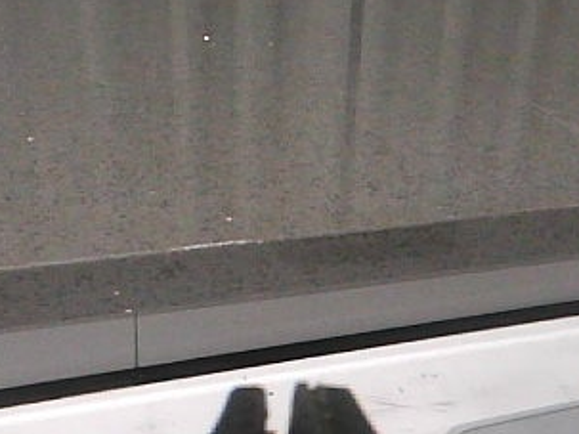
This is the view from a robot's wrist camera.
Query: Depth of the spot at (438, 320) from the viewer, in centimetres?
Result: Roughly 65.3 centimetres.
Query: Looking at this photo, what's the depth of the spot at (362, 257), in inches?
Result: Maybe 23.5 inches.
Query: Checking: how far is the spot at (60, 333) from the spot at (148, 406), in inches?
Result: approx 2.7 inches
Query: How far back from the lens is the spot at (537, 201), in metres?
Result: The spot at (537, 201) sits about 0.633 metres away.
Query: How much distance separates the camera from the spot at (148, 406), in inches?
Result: It's about 22.6 inches away.
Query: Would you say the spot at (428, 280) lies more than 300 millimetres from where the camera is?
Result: yes
